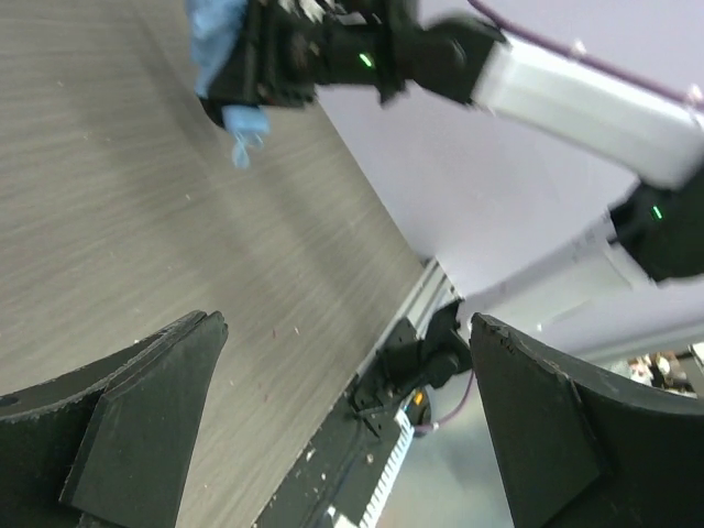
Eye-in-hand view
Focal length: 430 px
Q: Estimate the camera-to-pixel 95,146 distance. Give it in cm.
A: 40.8 cm
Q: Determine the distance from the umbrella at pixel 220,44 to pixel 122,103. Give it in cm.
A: 12.5 cm
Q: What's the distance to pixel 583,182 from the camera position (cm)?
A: 68.3 cm
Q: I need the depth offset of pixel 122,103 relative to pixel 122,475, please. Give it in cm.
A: 36.3 cm
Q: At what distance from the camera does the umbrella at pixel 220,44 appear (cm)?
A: 42.0 cm
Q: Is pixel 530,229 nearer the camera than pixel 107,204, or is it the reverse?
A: pixel 107,204
